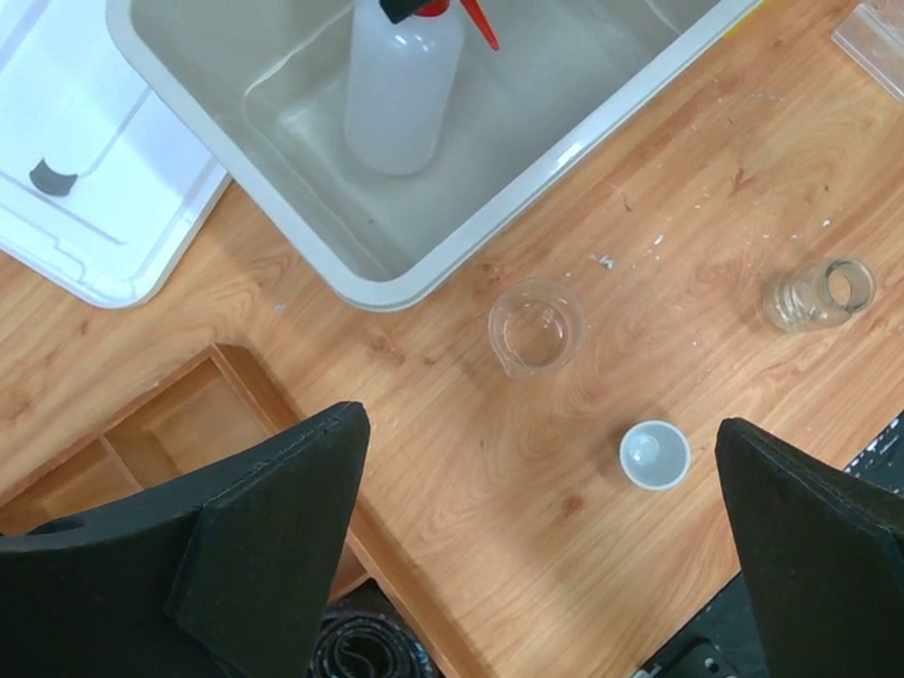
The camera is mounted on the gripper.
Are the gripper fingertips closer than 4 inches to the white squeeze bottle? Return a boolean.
false
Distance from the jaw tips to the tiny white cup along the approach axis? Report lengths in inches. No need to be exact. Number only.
5
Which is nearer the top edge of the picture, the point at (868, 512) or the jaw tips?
the jaw tips
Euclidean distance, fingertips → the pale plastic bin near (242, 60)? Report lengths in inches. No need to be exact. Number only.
14
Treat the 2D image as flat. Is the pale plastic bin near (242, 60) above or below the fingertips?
above
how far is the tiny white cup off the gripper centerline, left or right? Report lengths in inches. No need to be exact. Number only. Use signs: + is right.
3
